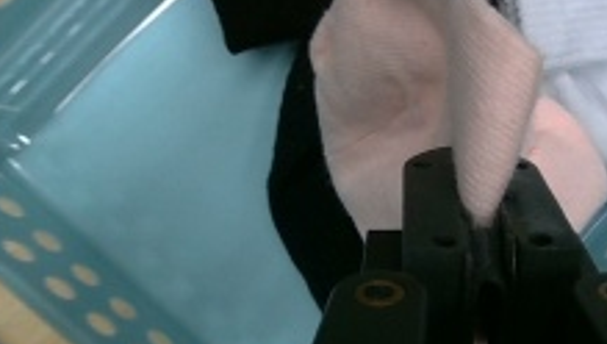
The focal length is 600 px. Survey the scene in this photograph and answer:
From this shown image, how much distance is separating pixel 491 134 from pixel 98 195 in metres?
0.159

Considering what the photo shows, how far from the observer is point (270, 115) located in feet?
0.693

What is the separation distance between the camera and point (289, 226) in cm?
20.4

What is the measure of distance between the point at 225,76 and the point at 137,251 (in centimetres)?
6.6

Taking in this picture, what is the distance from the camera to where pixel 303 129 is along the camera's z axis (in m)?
0.196

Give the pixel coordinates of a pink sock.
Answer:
(414, 73)

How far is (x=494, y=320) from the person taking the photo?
84 mm

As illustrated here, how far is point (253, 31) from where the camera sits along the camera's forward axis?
0.628ft

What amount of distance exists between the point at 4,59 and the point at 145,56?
1.70 inches

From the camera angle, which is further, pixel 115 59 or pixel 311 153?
pixel 115 59

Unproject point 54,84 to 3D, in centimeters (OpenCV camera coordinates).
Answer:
(-8.1, -2.9, 21.6)

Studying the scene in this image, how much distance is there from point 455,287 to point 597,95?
0.142 metres

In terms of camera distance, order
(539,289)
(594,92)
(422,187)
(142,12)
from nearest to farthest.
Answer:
(539,289), (422,187), (594,92), (142,12)

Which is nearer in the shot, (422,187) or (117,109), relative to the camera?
(422,187)

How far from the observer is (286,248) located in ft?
0.692

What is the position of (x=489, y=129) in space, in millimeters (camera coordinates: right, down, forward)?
(29, -7, 90)

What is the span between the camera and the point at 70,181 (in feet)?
0.711

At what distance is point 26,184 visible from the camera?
0.706 feet
